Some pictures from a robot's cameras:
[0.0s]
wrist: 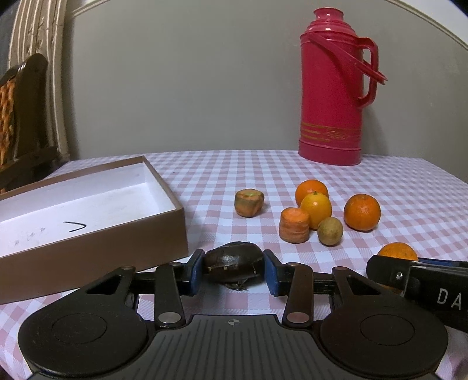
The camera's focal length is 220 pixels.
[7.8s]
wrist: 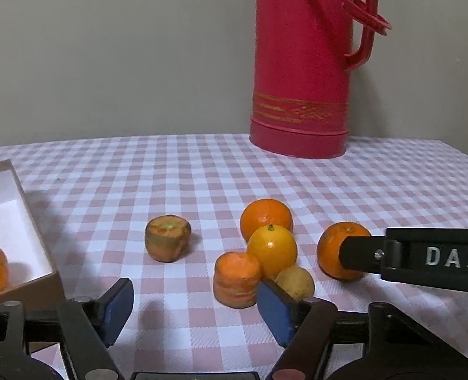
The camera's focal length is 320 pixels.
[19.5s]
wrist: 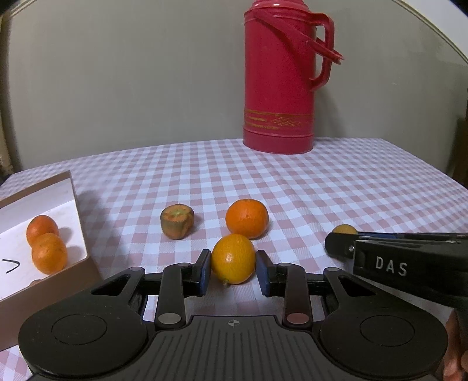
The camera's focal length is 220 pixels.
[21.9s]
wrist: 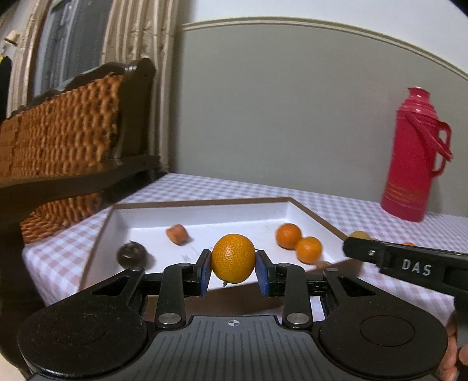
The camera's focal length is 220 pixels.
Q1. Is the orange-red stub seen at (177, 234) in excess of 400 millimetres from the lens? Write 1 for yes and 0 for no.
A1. 0

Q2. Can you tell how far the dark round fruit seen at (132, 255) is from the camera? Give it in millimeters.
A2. Around 238 millimetres.

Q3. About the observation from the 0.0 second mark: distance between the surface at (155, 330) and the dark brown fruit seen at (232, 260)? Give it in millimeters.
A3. About 78 millimetres, straight-line.

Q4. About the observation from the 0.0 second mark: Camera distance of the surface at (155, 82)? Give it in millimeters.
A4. 494 millimetres.

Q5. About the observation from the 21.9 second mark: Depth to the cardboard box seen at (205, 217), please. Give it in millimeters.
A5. 374 millimetres, roughly.

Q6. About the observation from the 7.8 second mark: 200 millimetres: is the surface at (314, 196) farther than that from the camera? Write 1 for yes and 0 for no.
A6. 1

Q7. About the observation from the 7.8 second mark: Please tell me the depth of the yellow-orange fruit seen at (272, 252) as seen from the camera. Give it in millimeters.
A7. Maybe 189 millimetres.

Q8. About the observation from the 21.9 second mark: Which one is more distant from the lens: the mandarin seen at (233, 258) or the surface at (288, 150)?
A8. The surface at (288, 150) is deeper.

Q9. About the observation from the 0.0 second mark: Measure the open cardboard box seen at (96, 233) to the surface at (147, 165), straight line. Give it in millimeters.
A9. Around 179 millimetres.

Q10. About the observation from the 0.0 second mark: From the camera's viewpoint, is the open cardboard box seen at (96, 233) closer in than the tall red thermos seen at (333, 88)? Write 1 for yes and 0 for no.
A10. 1

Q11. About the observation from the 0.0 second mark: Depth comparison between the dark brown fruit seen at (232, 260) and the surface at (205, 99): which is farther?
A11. The surface at (205, 99).

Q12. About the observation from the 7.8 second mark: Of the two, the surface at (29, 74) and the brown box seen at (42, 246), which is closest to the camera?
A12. the brown box seen at (42, 246)

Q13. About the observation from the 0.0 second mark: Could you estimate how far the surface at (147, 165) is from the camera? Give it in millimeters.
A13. 290 millimetres, roughly.

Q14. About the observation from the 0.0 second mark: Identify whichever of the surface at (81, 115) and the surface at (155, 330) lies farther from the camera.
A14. The surface at (81, 115), by depth.

